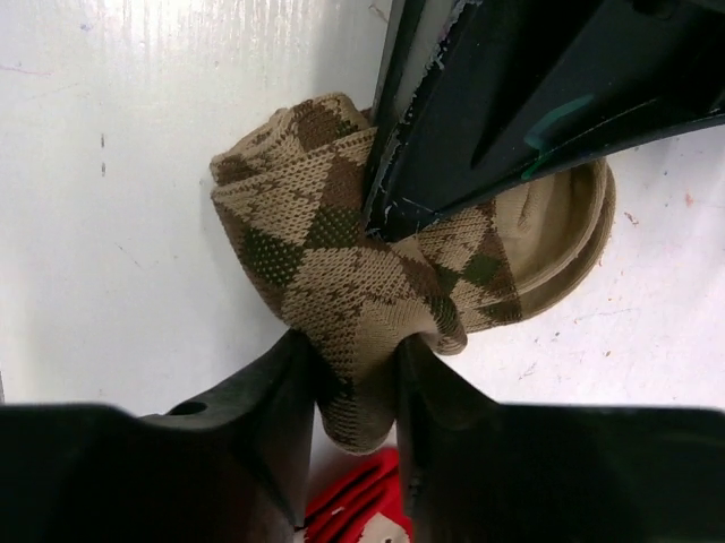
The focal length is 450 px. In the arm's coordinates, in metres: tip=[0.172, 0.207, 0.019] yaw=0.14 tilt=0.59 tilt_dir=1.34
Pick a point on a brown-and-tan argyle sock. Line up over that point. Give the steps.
Brown-and-tan argyle sock: pixel (492, 266)
Going straight down, the gripper lands at: (355, 324)
Error right in the image ≈ 0.044 m
Error up in the image ≈ 0.020 m
Image right, in the arm's axes = (cos(yaw), sin(yaw)) = (cos(0.14), sin(0.14)) = (0.990, 0.140)
Image up, in the arm's axes = (-sin(yaw), cos(yaw)) = (-0.140, 0.990)
Move = error right × image right + error up × image up = 0.044 × (0.990, 0.140) + 0.020 × (-0.140, 0.990) = (0.041, 0.026) m
New position = tip + move = (0.172, 0.207) + (0.041, 0.026) = (0.213, 0.233) m
Distance to move = √(0.041² + 0.026²) = 0.049 m
Already lined up (within 0.02 m)? 0.049 ≥ 0.02, so no
